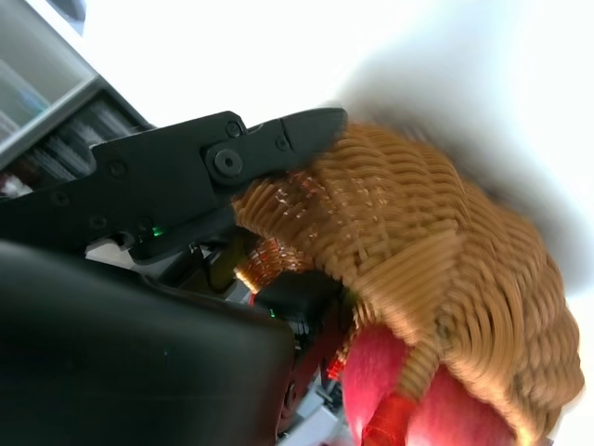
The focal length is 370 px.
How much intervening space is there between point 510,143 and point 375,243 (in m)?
0.082

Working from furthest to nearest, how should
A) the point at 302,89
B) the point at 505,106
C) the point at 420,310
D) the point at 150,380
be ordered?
the point at 302,89 → the point at 505,106 → the point at 420,310 → the point at 150,380

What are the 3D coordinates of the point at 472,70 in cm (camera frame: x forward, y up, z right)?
(13.5, 5.8, 6.5)

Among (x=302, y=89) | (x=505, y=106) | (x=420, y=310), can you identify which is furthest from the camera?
(x=302, y=89)

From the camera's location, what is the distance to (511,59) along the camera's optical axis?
4.89 inches

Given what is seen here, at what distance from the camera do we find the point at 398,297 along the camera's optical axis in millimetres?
108

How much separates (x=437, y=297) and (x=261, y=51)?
6.32 inches

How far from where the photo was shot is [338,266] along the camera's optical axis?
112mm

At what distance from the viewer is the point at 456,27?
0.416 feet

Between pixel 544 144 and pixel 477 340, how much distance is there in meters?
0.084

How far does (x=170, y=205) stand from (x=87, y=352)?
3.3 centimetres

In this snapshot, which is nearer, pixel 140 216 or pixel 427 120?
pixel 140 216

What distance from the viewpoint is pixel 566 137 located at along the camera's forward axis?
13.4 cm

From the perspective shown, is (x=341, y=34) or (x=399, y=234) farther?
(x=341, y=34)

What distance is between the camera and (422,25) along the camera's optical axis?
13.4 centimetres

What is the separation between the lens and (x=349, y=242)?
11.2 centimetres

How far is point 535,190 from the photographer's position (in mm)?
158

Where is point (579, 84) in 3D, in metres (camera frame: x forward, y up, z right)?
(0.118, 0.046, 0.092)

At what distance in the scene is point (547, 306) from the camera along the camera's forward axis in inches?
4.82

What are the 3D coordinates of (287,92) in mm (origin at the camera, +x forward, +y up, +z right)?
(212, 77, -7)

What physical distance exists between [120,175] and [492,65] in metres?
0.128

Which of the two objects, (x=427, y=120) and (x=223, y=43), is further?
(x=223, y=43)

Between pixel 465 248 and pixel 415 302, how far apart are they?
25 millimetres
